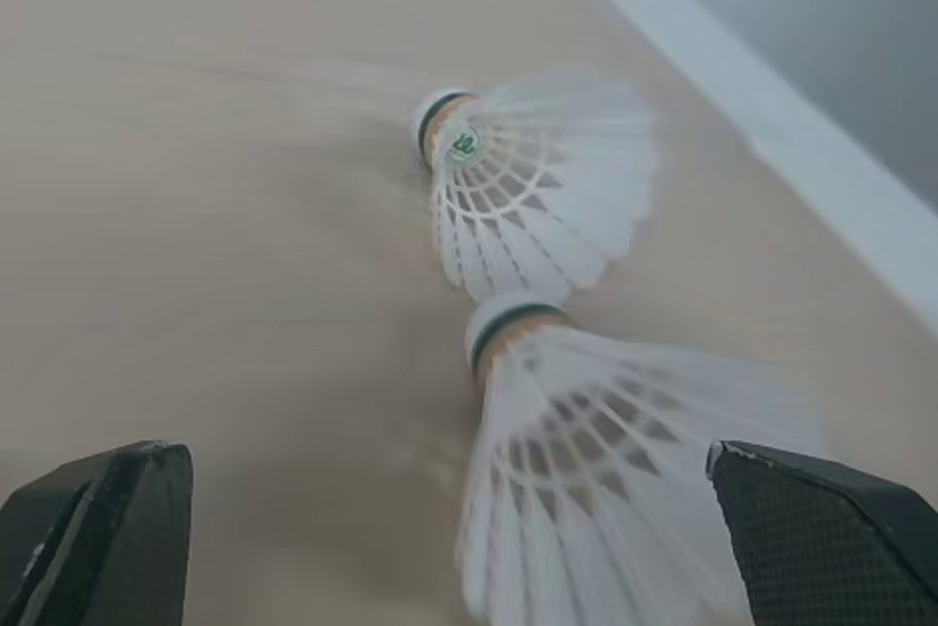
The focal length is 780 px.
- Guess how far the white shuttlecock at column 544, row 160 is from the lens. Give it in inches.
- approx. 8.7 in
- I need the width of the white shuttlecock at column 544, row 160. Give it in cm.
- approx. 6.4 cm
